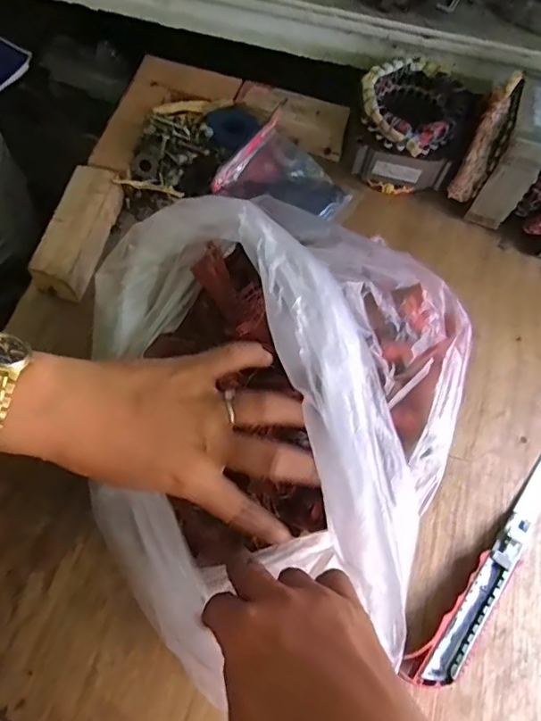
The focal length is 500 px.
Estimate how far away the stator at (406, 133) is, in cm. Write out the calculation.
Edge pixels: (410, 57), (410, 192)
Physical size ≈ 13.3 cm
Apparent size = 192 − 57 = 135 px
Depth = focal length × physical size / apparent size = 500 × 13.3 / 135 = 49.3 cm
